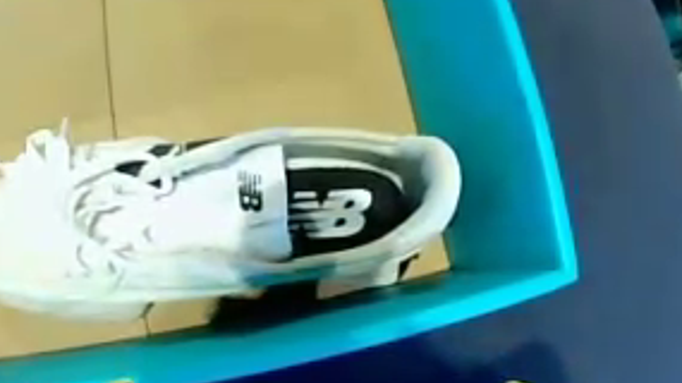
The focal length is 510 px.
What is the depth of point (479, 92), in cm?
26.3
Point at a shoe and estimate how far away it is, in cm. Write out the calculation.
Position in the image: (99, 230)
Edges: (209, 142), (209, 298)
Apparent size = 298 − 142 = 156 px
True size ≈ 7.7 cm
Depth = focal length × true size ÷ apparent size = 510 × 7.7 ÷ 156 = 25.2 cm
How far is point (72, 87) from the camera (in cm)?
31.9
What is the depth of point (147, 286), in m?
0.242
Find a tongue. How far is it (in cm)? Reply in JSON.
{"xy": [226, 207], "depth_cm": 22.7}
